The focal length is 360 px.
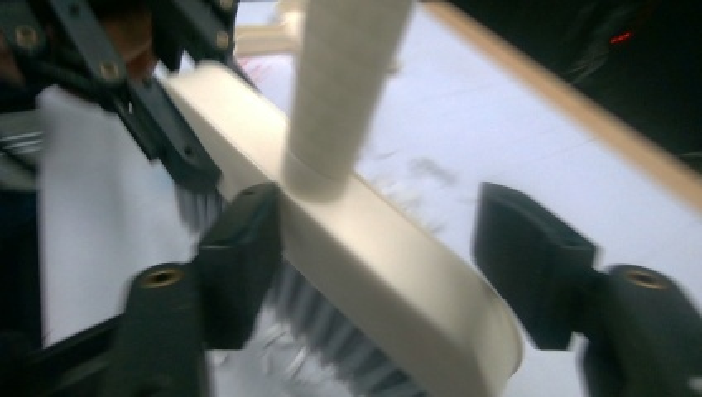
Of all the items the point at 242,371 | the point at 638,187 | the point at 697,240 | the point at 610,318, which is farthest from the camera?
the point at 638,187

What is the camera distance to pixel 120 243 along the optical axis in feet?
0.76

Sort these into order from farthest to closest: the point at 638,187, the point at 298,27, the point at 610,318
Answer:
the point at 298,27 → the point at 638,187 → the point at 610,318

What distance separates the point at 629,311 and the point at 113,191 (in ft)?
0.96

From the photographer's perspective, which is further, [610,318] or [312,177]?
[312,177]

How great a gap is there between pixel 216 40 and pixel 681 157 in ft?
6.18

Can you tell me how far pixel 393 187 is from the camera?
298 mm

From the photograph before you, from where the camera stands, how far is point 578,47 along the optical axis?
1.60 m

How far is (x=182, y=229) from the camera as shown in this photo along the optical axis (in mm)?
244

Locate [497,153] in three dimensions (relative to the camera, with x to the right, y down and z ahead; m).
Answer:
(0.143, -0.044, 0.350)

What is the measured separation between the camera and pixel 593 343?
67mm

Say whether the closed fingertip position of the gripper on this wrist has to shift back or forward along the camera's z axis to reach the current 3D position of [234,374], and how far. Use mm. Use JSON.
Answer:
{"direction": "forward", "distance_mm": 78}

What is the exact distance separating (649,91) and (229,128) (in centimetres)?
196.0

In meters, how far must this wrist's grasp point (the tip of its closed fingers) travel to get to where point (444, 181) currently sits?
0.21

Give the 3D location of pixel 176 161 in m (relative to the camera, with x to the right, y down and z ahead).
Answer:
(-0.056, -0.012, 0.115)

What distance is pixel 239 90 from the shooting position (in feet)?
0.43

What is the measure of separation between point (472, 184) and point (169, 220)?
0.24 m

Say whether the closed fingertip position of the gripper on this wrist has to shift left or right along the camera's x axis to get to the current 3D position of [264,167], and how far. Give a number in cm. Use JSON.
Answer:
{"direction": "left", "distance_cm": 3.3}

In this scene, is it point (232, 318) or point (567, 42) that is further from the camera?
point (567, 42)

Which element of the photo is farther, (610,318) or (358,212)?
(358,212)

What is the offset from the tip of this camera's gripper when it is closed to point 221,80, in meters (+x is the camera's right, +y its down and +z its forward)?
(-0.057, -0.050, 0.020)

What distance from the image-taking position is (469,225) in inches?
11.19

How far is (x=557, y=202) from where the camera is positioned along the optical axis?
317 millimetres

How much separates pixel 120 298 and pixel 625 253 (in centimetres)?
36.6

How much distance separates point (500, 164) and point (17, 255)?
403mm

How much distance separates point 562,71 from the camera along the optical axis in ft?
5.57

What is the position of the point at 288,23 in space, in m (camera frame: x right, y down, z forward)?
(-0.078, -0.221, 0.455)
